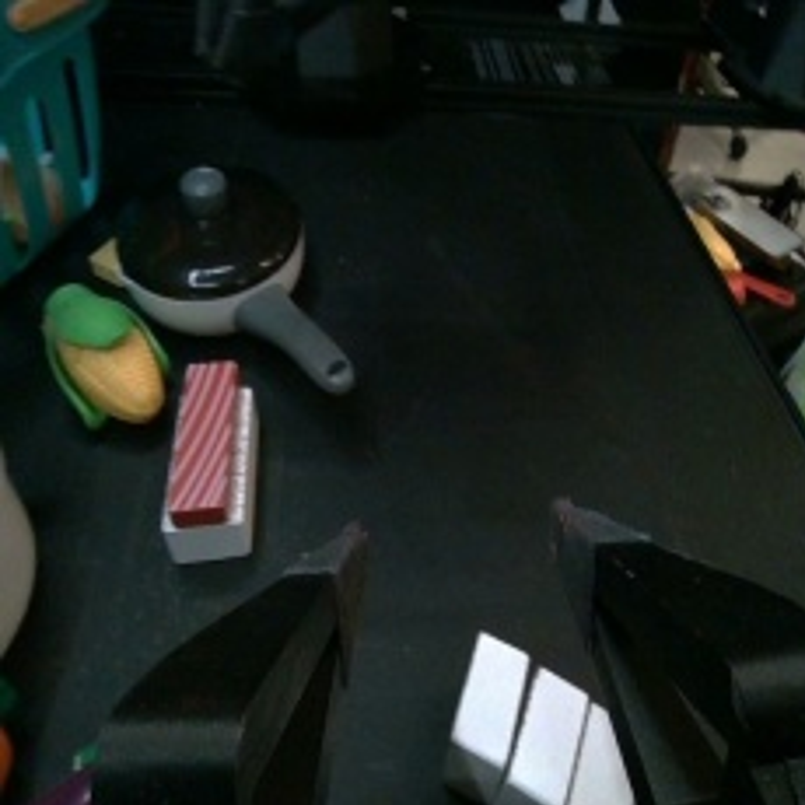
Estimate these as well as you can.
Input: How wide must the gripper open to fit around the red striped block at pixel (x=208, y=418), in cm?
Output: 2.6
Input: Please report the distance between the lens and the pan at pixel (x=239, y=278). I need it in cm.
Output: 30.8
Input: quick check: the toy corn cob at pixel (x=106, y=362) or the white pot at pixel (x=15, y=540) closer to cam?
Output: white pot
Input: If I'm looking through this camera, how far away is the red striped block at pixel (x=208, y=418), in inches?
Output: 10.3
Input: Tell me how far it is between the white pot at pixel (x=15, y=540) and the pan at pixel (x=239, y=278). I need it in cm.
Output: 14.4
